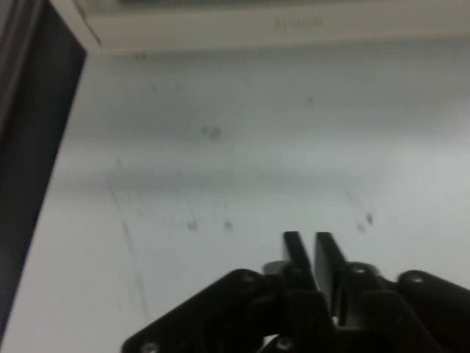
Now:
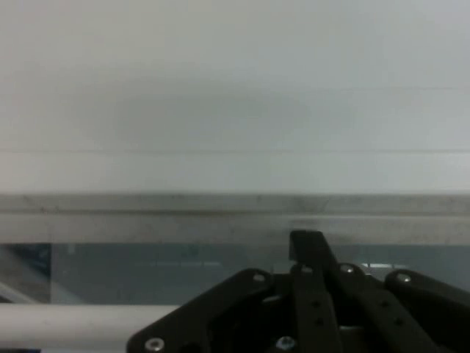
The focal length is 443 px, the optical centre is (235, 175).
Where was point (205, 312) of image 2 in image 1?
on the gripper
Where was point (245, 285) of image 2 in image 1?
on the gripper
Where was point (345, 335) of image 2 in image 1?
on the gripper
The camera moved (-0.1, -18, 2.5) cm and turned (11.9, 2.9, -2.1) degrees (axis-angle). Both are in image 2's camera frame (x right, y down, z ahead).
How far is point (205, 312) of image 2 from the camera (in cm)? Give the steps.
In image 1: it moves with the camera, so can't triangulate
Depth ~ 11.3 cm
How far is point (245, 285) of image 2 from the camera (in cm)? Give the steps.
In image 1: it moves with the camera, so can't triangulate
Depth ~ 12.8 cm
